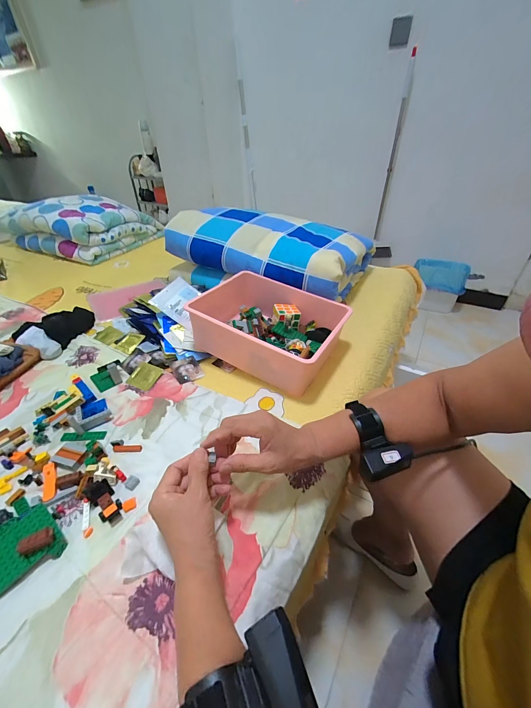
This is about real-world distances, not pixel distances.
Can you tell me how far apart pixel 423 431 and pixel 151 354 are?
56.1 cm

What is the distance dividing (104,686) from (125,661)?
0.022 m

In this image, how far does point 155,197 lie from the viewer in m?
2.286

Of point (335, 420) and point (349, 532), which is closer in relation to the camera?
point (335, 420)

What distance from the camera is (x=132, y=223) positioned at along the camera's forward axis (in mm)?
1234

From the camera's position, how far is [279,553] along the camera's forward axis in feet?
1.188

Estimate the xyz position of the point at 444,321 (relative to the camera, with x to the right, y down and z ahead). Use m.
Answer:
(1.030, -0.186, 1.646)

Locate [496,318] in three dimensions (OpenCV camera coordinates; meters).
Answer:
(1.332, -0.203, 1.653)

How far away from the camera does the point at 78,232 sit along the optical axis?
1.066m

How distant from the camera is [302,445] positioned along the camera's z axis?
0.364 metres

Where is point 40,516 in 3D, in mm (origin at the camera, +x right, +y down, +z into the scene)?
(-303, 219, 386)

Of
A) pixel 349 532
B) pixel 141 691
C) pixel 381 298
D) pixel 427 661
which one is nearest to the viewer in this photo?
pixel 141 691

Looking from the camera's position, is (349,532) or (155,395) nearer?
(155,395)

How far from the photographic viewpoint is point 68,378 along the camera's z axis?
2.032 feet

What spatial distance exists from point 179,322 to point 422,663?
742 millimetres

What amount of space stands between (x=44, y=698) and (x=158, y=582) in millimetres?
120

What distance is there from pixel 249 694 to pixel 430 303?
1.804m

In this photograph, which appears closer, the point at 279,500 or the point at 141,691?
the point at 141,691

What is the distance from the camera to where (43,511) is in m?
0.392

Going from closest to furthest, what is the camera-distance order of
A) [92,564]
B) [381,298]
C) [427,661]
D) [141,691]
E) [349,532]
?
[141,691] → [92,564] → [427,661] → [349,532] → [381,298]

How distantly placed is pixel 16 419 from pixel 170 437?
0.313 metres

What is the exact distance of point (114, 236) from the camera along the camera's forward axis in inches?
45.96

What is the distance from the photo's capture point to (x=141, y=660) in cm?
28.4
